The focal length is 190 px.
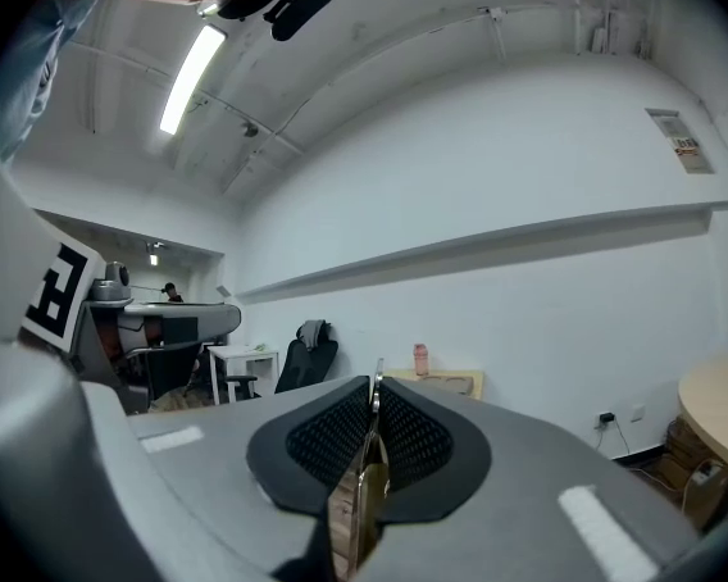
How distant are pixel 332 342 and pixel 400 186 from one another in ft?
4.21

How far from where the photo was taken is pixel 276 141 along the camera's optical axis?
2059mm

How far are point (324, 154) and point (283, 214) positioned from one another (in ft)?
2.76

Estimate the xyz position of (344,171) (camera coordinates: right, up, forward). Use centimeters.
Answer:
(-20.0, 111.9, 164.2)

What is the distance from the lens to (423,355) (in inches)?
41.77

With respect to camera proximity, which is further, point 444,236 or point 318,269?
point 318,269

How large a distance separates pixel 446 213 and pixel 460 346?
0.81 metres

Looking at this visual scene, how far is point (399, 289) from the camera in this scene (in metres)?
1.35

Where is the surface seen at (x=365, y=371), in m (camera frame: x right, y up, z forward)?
(0.009, -0.616, 1.427)

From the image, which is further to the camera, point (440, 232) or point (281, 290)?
point (281, 290)

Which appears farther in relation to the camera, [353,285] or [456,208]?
[353,285]

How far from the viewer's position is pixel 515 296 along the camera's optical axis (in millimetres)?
907

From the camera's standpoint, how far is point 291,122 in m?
1.78

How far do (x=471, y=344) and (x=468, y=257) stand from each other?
0.54 m

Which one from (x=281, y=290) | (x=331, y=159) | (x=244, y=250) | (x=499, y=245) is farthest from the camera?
(x=244, y=250)

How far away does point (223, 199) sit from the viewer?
2.94 m

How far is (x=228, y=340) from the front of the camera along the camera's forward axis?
8.834 ft

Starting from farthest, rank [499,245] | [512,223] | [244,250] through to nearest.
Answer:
1. [244,250]
2. [499,245]
3. [512,223]

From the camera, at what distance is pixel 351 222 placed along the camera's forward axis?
1.48 meters

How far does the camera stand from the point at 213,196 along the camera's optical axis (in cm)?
278.5

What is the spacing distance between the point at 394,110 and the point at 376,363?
87.78 inches

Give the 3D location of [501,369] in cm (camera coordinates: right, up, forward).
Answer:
(77.4, -45.4, 90.1)

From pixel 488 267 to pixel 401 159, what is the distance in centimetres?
101.3
